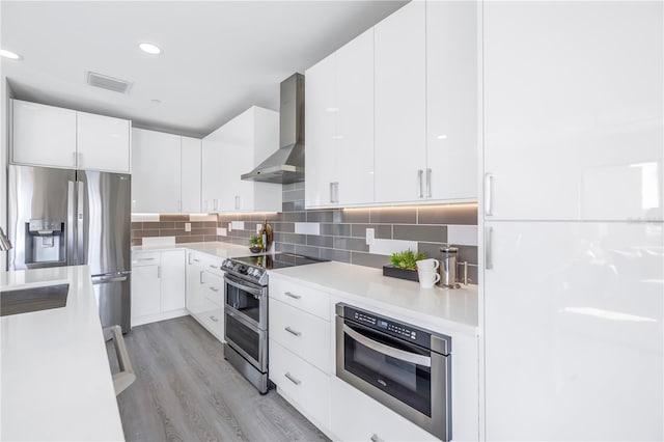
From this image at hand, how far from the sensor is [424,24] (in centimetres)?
153

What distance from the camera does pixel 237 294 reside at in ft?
8.19

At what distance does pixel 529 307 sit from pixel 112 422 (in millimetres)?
1132

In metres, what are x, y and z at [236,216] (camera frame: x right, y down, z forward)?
(-1.31, -0.06, 4.14)

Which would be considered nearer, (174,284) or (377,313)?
(377,313)

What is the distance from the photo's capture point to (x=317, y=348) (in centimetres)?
174

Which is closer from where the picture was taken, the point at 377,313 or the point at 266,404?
the point at 377,313

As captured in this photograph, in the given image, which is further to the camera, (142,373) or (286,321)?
(142,373)

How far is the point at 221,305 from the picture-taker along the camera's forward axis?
2.88 meters

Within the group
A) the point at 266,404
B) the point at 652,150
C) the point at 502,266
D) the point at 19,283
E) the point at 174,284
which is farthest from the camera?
the point at 174,284

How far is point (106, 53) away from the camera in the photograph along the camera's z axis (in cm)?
221

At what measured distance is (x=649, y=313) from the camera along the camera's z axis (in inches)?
31.1

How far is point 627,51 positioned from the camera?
0.83 m

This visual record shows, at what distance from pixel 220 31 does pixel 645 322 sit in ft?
8.06

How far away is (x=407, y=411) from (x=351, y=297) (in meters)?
0.54

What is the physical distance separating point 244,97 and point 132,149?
160 centimetres

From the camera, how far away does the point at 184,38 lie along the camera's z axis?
204 cm

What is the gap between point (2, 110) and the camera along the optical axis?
252 cm

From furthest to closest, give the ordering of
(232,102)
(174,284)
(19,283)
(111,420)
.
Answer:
(174,284), (232,102), (19,283), (111,420)

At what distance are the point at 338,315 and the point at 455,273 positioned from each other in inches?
28.0

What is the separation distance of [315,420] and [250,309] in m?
0.91

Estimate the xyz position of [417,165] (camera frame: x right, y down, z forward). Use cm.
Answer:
(45, -29, 158)

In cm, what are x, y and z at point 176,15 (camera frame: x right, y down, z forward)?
(-92, -123, 181)
